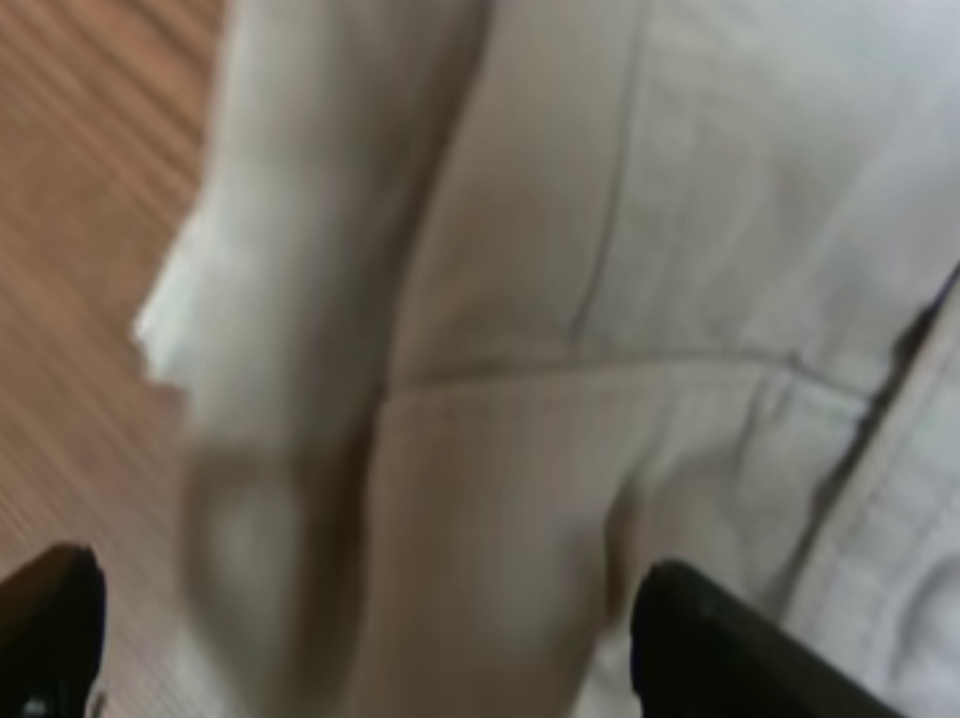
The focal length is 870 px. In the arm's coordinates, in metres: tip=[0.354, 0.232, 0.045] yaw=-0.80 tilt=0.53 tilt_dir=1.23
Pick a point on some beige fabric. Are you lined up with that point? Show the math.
Beige fabric: at (685, 65)
Going straight down, the gripper lands at: (439, 506)
Offset right in the image ≈ 0.036 m
Offset up in the image ≈ 0.068 m
Image right, in the arm's axes = (cos(yaw), sin(yaw)) = (cos(-0.80), sin(-0.80)) = (0.697, -0.717)
Image up, in the arm's axes = (-sin(yaw), cos(yaw)) = (0.717, 0.697)
Move = offset right · image right + offset up · image up = 0.036 · (0.697, -0.717) + 0.068 · (0.717, 0.697) = (0.074, 0.022) m
New position = tip + move = (0.354, 0.232) + (0.074, 0.022) = (0.428, 0.254) m
Length of the move = √(0.074² + 0.022²) = 0.077 m
Lined up (within 0.02 m)? 0.077 ≥ 0.02, so no
